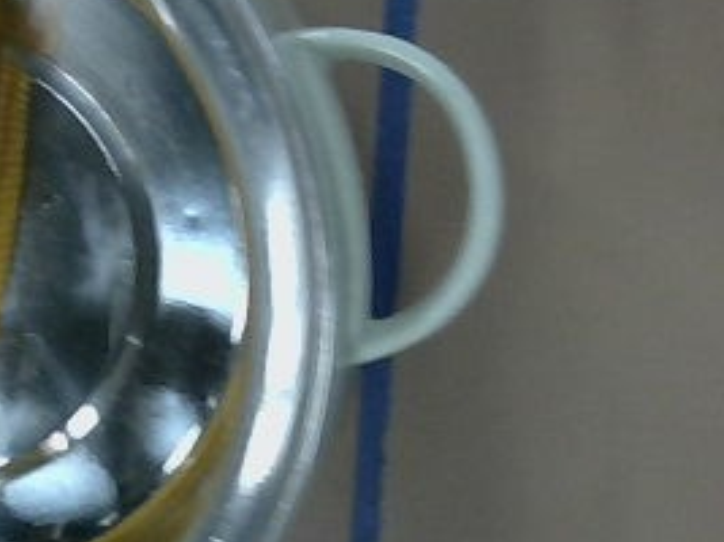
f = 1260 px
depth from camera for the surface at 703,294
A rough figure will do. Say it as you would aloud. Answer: Fifteen inches.
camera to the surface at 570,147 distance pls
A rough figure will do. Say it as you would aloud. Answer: Fifteen inches.
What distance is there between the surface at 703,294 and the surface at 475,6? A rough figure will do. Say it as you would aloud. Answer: Four inches.
